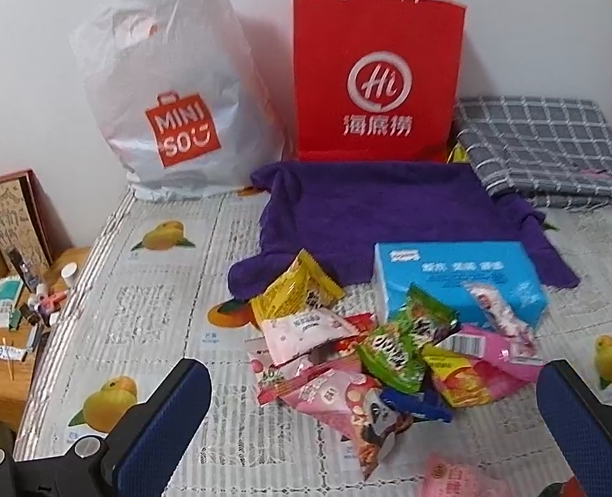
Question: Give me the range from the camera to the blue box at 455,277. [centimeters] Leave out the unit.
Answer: 32.8

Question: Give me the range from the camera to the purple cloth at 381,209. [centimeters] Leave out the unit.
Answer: 51.0

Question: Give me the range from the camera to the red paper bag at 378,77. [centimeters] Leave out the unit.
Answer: 47.8

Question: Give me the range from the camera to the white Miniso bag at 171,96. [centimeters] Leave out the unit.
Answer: 45.5

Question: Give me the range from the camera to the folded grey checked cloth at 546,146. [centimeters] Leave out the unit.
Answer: 55.0

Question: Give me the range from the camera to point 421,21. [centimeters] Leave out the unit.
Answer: 42.5

